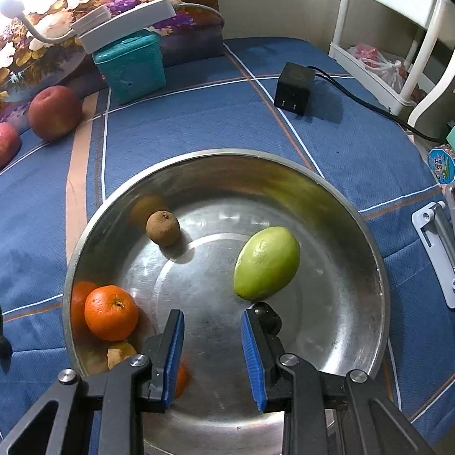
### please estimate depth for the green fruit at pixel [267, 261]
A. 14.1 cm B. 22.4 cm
A

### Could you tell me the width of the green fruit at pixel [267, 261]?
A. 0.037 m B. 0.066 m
A

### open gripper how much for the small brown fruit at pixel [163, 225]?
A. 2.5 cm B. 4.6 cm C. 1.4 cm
A

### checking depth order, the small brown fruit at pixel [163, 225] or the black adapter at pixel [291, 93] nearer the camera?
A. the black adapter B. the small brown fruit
B

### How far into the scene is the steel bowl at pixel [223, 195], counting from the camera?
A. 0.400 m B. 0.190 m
B

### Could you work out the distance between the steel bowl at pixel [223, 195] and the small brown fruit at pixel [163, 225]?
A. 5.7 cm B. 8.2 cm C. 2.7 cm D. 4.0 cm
A

